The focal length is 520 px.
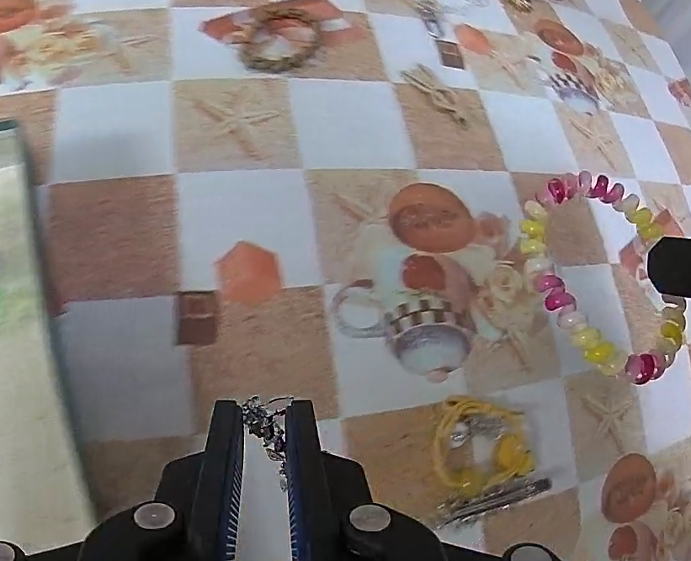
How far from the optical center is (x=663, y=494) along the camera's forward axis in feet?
0.90

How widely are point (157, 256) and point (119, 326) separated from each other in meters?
0.04

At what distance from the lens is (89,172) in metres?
0.24

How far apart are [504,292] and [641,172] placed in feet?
0.63

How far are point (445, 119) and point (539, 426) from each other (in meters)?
0.19

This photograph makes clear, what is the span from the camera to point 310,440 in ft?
0.33

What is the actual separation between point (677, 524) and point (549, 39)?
1.245 ft

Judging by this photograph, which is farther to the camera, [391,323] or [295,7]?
[295,7]

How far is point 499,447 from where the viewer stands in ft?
0.82

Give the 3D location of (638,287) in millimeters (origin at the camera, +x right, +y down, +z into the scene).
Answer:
(203, 4, 318)

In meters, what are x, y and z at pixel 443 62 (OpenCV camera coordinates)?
(0.071, -0.148, 0.331)

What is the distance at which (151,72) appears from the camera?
0.27 metres

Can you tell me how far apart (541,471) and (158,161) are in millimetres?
260

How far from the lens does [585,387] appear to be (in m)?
0.28

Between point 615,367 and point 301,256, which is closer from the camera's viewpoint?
point 615,367

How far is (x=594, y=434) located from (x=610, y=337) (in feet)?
0.20

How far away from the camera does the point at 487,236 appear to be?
29.1cm

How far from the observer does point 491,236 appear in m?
0.29

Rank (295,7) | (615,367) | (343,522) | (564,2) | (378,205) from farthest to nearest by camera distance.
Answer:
(564,2)
(295,7)
(378,205)
(615,367)
(343,522)

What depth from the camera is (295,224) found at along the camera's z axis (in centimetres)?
25.8

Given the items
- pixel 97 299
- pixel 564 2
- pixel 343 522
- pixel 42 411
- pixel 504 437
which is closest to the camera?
pixel 343 522

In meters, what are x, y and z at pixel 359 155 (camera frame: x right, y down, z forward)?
(0.009, -0.069, 0.284)

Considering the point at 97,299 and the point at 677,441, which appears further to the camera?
the point at 677,441
